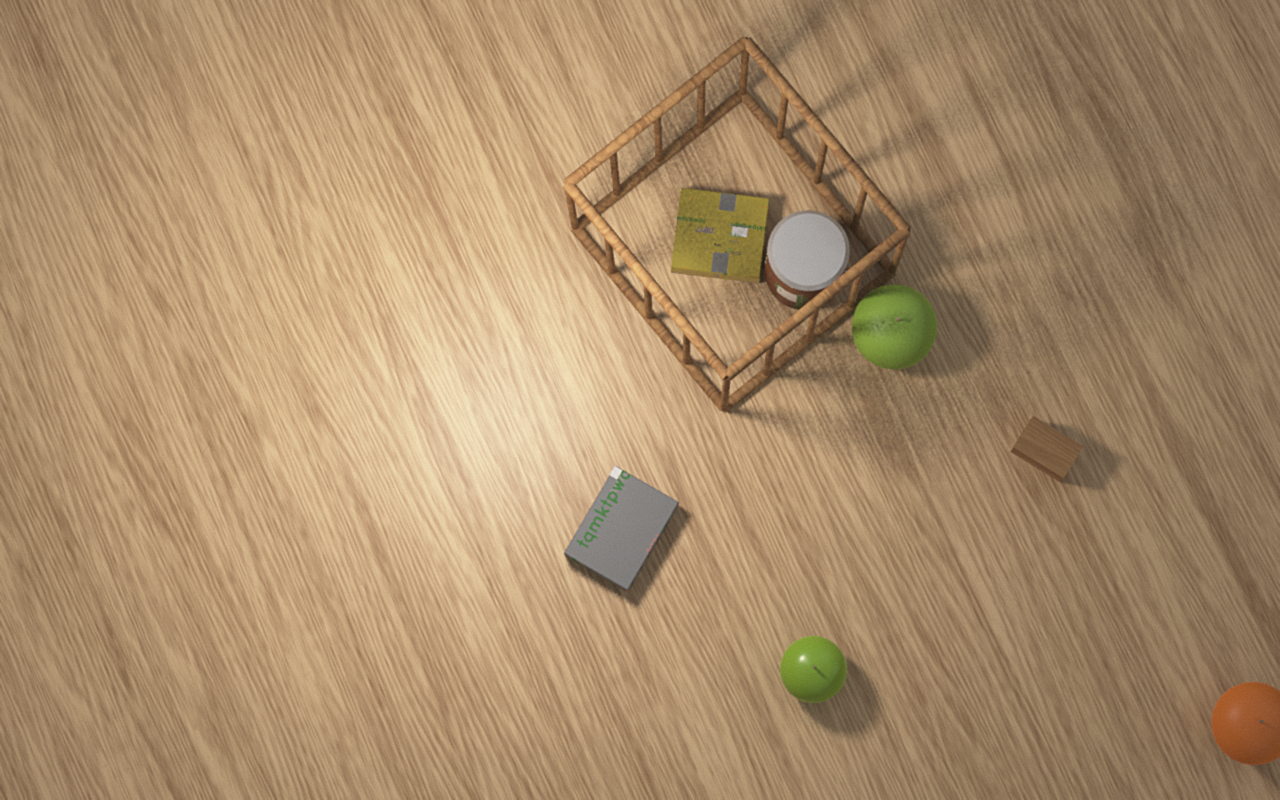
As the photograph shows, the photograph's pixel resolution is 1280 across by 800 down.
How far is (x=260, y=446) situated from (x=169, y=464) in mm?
86

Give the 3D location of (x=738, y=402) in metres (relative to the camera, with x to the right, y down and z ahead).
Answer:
(0.091, 0.002, 2.896)

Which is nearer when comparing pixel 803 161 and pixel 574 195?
pixel 574 195

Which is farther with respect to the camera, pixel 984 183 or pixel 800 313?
pixel 984 183

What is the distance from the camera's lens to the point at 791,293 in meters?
2.841

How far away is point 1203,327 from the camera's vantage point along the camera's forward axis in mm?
2908

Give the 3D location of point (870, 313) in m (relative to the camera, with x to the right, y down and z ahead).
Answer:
(0.210, -0.079, 2.848)

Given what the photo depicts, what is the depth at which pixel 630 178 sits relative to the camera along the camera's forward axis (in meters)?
2.925

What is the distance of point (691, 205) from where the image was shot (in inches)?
114.34

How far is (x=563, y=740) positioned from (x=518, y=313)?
39.9cm

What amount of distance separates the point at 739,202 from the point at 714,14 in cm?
19.0

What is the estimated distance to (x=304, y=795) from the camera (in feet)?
9.376

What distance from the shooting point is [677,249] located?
289.9 cm

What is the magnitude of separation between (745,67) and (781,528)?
42.5cm

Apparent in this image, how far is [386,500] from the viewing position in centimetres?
289.6

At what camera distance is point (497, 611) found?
2.880 meters
